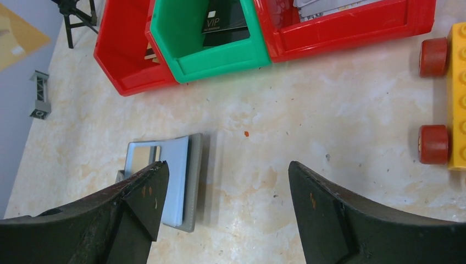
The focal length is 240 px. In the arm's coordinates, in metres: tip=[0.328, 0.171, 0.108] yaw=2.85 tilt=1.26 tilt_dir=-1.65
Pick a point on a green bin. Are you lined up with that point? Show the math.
Green bin: pixel (196, 62)
Where the gripper would land if lowered vertically: (282, 183)
Gap right in the picture ≈ -0.071 m
Gap up in the picture ≈ 0.129 m
Picture right, in the arm's axes = (cos(yaw), sin(yaw)) = (cos(2.85), sin(2.85)) = (-0.958, 0.287)
Picture up, in the arm's axes = (-sin(yaw), cos(yaw)) = (-0.287, -0.958)
Move = gap right * picture right + gap up * picture up = -0.071 * (-0.958, 0.287) + 0.129 * (-0.287, -0.958) = (0.031, -0.144) m
Target = tip + move = (0.328, 0.171) + (0.031, -0.144) = (0.359, 0.027) m
Distance to move = sqrt(0.031^2 + (-0.144)^2) = 0.147 m
Lined up (within 0.02 m)? 0.147 >= 0.02, so no
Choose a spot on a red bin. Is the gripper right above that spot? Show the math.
Red bin: pixel (387, 19)
Where the gripper would land if lowered vertically: (282, 183)
Gap right in the picture ≈ 0.105 m
Gap up in the picture ≈ 0.105 m
Picture right, in the arm's axes = (cos(yaw), sin(yaw)) = (cos(2.85), sin(2.85)) = (-0.958, 0.287)
Picture up, in the arm's axes = (-sin(yaw), cos(yaw)) = (-0.287, -0.958)
Move = gap right * picture right + gap up * picture up = 0.105 * (-0.958, 0.287) + 0.105 * (-0.287, -0.958) = (-0.131, -0.070) m
Target = tip + move = (0.328, 0.171) + (-0.131, -0.070) = (0.197, 0.101) m
Distance to move = sqrt((-0.131)^2 + (-0.070)^2) = 0.149 m
Lined up (within 0.02 m)? 0.149 >= 0.02, so no
